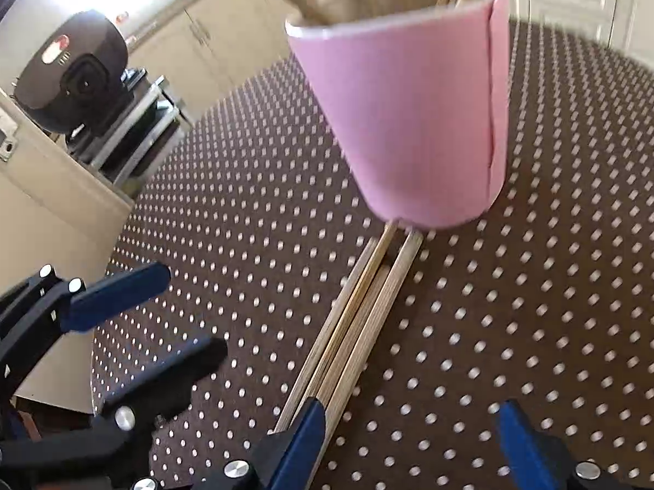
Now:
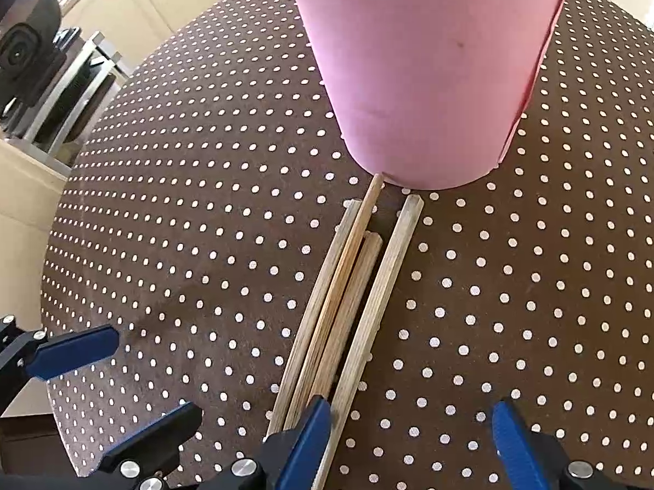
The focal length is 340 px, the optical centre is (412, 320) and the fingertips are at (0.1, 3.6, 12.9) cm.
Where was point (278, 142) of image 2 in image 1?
[310, 190]
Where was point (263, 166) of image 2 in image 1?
[297, 208]
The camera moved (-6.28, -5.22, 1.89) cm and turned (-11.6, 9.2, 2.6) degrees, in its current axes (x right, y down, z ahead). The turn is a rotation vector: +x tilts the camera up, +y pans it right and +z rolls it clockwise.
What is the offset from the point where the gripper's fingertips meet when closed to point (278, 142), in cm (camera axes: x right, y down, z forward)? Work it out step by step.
Same point in image 1: (310, 190)
Lens distortion: too large to triangulate
Estimated depth ≈ 12.2 cm
Right of the camera ≈ -5.7 cm
Down from the camera ≈ -7.6 cm
Offset = (right, down, depth) − fingertips = (-5.7, -7.6, 12.2) − (0.1, 3.6, 12.9) = (-5.8, -11.2, -0.7) cm
Is that point where the fingertips would close? no
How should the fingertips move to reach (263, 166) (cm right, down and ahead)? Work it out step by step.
Same point in image 1: (297, 208)
Lens distortion: too large to triangulate
Estimated depth ≈ 12.1 cm
Right of the camera ≈ -6.2 cm
Down from the camera ≈ -6.4 cm
Offset = (right, down, depth) − fingertips = (-6.2, -6.4, 12.1) − (0.1, 3.6, 12.9) = (-6.3, -10.0, -0.8) cm
Is that point where the fingertips would close? no
